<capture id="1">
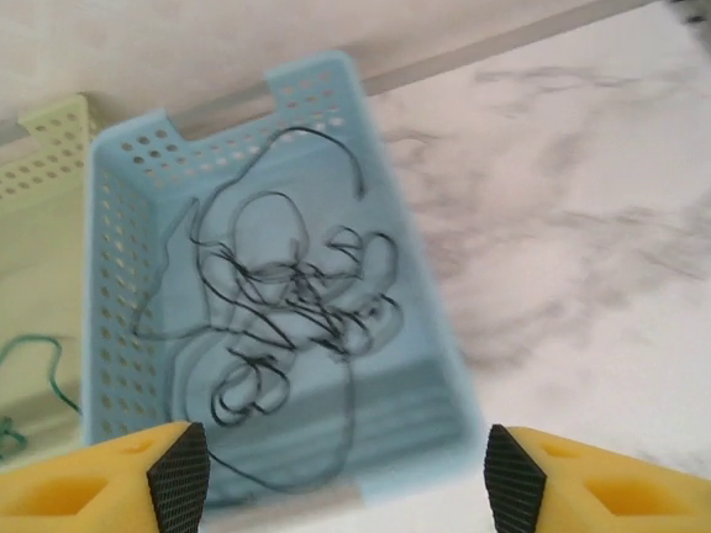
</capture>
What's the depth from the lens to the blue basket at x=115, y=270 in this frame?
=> 13.4 inches
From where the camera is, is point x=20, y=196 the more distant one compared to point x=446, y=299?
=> yes
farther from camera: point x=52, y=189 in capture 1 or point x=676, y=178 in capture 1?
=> point x=52, y=189 in capture 1
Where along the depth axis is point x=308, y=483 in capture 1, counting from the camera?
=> 12.2 inches
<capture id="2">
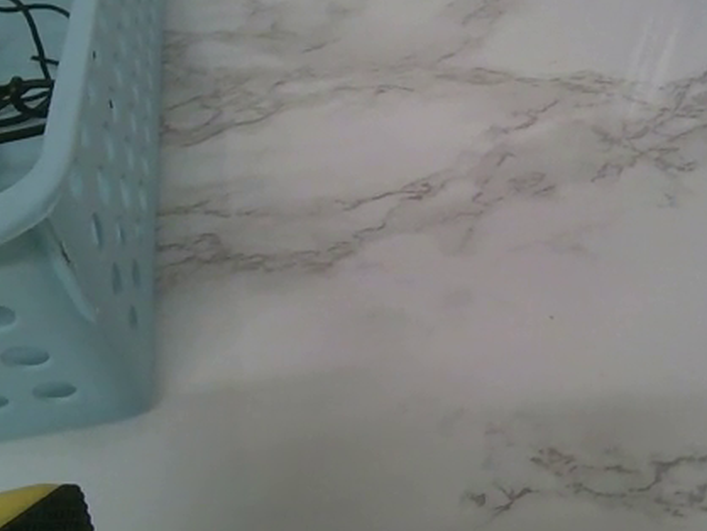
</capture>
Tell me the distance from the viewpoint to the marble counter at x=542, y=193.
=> 8.6 inches
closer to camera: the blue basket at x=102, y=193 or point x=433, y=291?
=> the blue basket at x=102, y=193
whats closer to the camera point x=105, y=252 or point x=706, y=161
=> point x=105, y=252
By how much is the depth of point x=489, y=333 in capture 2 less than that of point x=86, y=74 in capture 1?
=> 8.2 inches
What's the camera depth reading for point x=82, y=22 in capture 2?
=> 5.5 inches
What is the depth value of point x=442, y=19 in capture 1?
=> 16.8 inches
